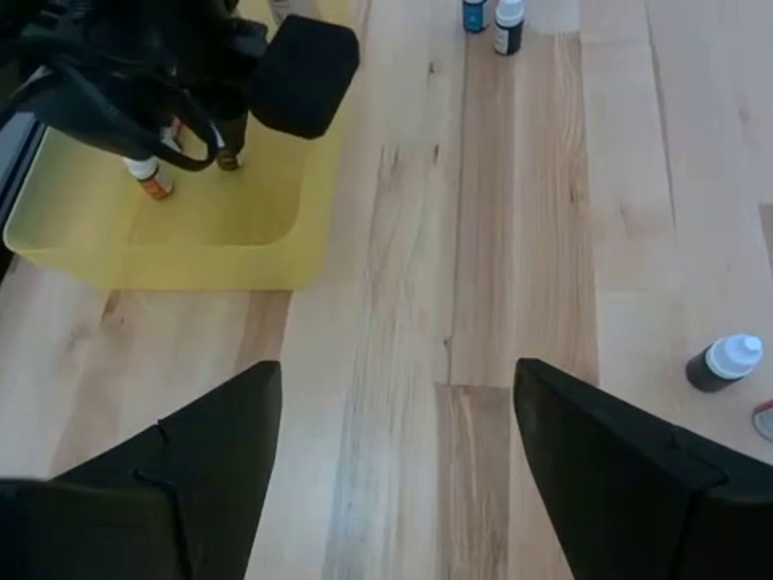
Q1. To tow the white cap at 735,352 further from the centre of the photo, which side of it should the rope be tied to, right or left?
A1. Right.

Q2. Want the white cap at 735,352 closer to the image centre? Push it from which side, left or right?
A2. Right.

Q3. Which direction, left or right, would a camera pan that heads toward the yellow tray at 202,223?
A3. Left.

